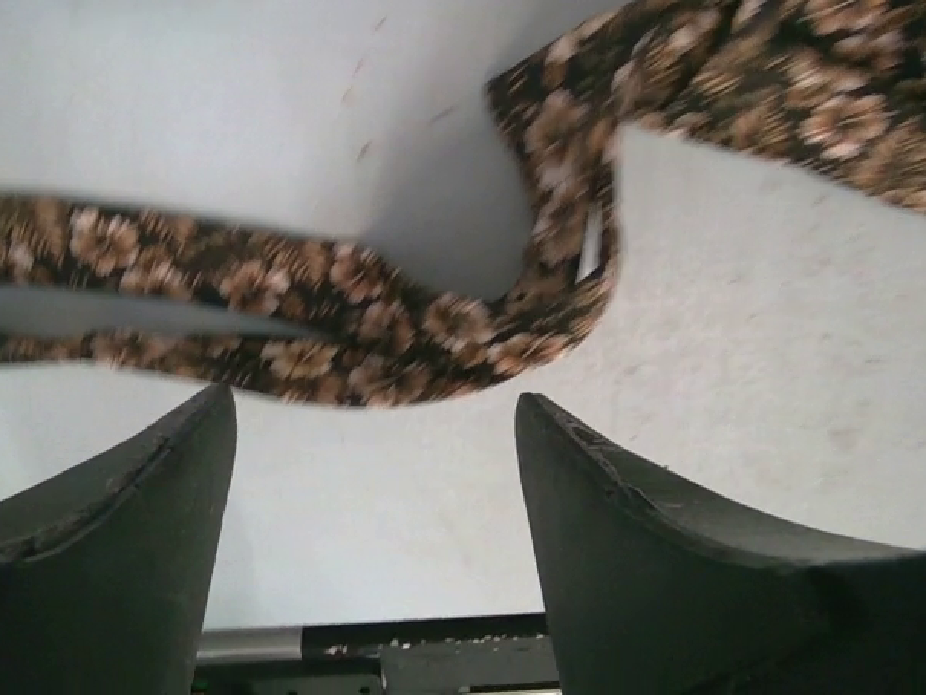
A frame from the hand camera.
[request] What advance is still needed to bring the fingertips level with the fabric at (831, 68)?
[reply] Roughly 119mm
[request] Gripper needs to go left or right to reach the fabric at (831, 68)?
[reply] Right
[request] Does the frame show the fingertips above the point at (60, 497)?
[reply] Yes
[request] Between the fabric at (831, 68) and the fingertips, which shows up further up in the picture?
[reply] The fabric at (831, 68)
